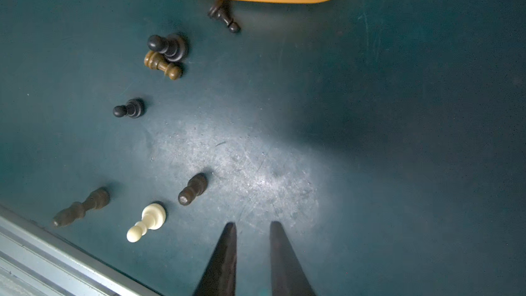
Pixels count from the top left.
To widen the gap between the black pawn at (x=129, y=108) and the metal rail at (x=24, y=254), which way in the picture should the black pawn at (x=129, y=108) be slid, left or right?
=> right
If this photo were rotated 90 degrees clockwise, would the black pawn at (x=129, y=108) end up nearer the bottom or top?
=> top
As the camera sees it, on which side, left or right, is the cream pawn at (x=147, y=222) free to be touched without a sideways swipe also catching the metal rail at (x=24, y=254)?
=> right
Which is nearer to bumping into the top border of the picture: the cream pawn at (x=147, y=222) or the black pawn at (x=129, y=108)?
=> the black pawn
